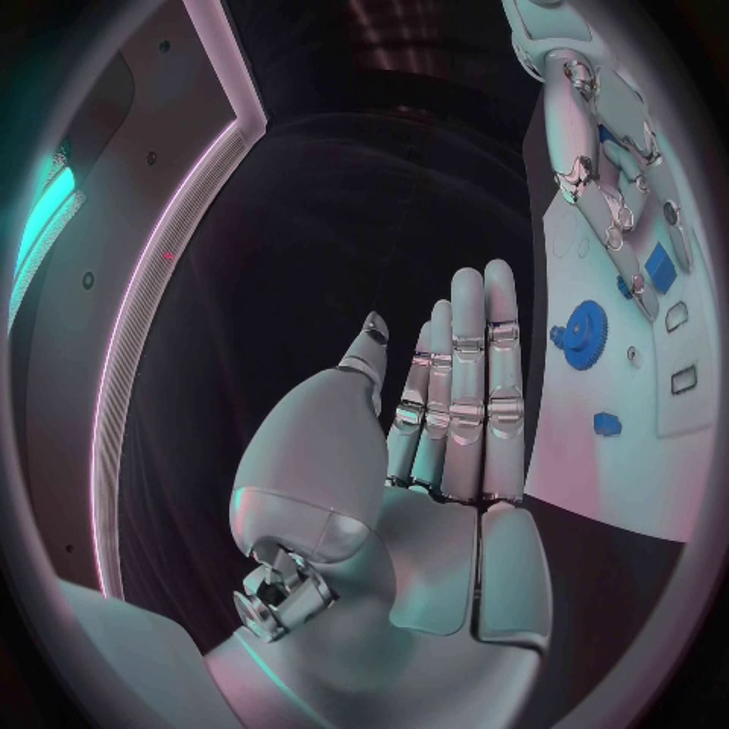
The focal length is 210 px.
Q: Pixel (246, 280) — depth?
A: Looks like 66.7 centimetres.
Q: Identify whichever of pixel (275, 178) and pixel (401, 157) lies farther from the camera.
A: Pixel (275, 178) lies farther out.
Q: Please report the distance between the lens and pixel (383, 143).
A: Roughly 72.4 centimetres from the viewpoint.
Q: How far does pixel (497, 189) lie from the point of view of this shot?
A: It's roughly 57.6 centimetres from the lens.
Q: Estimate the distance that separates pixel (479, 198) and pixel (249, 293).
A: Around 86.8 centimetres, point to point.
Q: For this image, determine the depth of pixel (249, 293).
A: Close to 64.9 centimetres.
